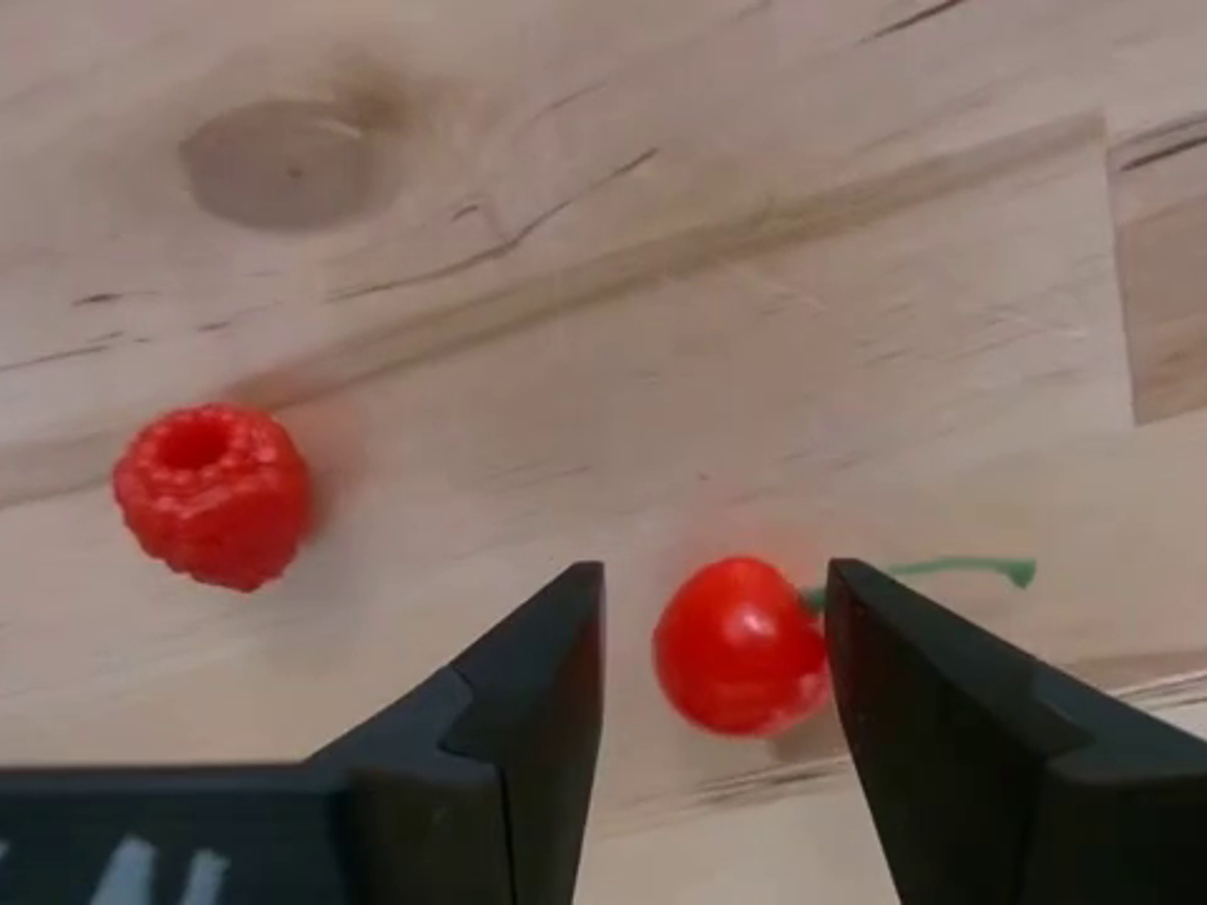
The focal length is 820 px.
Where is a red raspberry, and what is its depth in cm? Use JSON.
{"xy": [212, 476], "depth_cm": 10.2}
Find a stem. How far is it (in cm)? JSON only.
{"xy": [1017, 569], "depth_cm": 12.4}
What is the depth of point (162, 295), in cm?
11.2
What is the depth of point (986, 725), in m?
0.07
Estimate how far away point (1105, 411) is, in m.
0.12
